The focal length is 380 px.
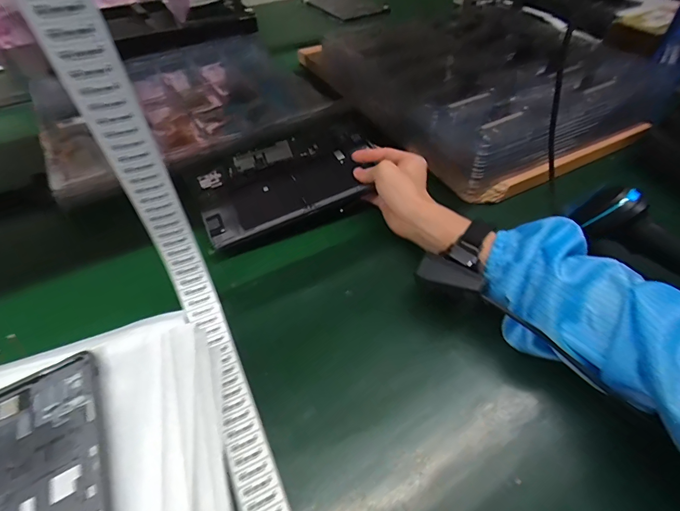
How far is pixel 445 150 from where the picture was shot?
51.2 centimetres

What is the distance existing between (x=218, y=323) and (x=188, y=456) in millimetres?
179

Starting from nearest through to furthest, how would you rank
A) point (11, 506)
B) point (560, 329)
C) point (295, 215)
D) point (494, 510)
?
point (11, 506), point (494, 510), point (560, 329), point (295, 215)

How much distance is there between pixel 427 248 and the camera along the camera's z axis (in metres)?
0.446

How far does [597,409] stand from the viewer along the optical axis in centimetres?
35.3

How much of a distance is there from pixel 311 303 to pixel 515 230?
0.231m

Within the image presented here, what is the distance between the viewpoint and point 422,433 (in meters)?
0.336

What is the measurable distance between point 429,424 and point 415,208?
0.717 feet

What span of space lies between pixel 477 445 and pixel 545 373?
0.107 m

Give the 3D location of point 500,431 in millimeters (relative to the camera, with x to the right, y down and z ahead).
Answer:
(142, 155, 338)

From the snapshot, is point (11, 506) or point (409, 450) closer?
point (11, 506)

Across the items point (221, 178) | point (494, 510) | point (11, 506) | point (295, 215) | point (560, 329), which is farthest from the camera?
point (221, 178)

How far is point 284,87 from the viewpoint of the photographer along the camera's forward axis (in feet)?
2.430

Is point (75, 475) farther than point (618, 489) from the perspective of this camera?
No

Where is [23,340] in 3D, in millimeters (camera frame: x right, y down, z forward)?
(-679, 181, 840)

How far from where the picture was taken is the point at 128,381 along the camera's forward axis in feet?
0.824

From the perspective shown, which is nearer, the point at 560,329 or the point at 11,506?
the point at 11,506

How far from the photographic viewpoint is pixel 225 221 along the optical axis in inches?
19.19

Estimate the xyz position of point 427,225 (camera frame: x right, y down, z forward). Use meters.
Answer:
(0.097, -0.034, 0.424)

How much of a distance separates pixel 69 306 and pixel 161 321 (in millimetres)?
772

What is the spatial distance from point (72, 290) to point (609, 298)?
1013 millimetres

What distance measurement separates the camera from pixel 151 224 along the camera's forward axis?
357 millimetres

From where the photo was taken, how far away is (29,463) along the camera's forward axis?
0.226 metres
